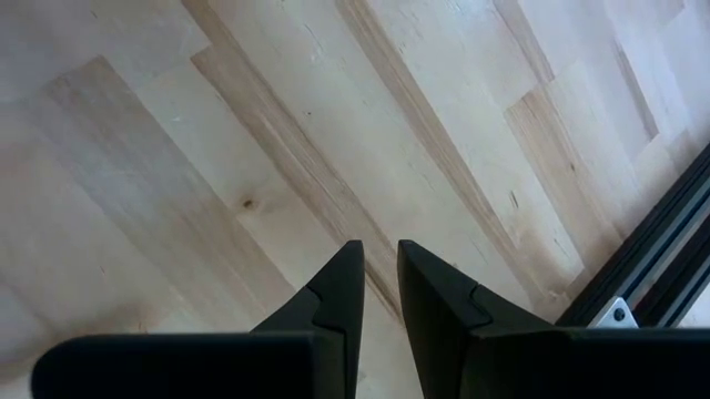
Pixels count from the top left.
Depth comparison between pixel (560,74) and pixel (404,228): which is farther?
pixel (560,74)
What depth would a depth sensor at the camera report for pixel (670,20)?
11.7 inches
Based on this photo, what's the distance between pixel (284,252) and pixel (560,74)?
9.1 inches
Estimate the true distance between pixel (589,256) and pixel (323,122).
9.1 inches
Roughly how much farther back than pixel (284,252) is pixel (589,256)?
3.3 inches
